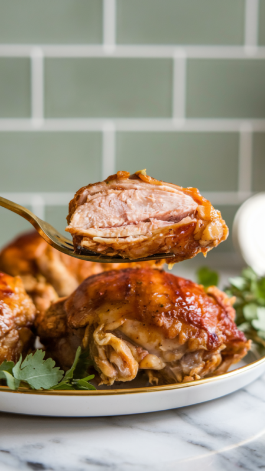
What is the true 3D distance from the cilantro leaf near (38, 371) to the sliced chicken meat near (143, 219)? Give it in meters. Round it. 0.10 m.
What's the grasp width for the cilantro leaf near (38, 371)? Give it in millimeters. 26 mm.
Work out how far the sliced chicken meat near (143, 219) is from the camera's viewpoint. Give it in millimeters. 364 mm.
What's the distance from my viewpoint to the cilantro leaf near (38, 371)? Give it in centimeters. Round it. 35 cm.
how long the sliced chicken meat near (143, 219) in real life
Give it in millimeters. 87 mm.
